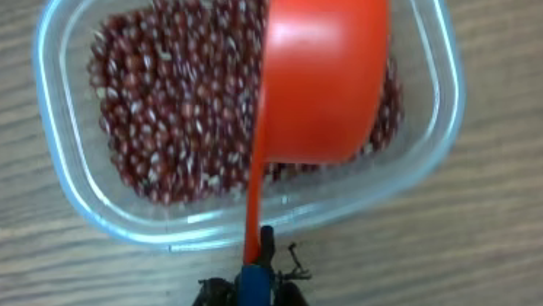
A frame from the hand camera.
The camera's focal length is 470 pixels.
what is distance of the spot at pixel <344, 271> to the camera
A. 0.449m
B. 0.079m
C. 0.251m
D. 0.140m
C
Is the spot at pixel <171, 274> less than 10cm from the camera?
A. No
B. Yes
A
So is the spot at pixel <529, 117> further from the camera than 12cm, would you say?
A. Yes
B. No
A
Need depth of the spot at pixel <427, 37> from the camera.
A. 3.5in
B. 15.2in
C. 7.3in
C
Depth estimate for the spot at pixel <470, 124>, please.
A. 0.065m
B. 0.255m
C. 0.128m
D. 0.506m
B
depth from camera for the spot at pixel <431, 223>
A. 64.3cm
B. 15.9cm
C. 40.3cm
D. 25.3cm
D
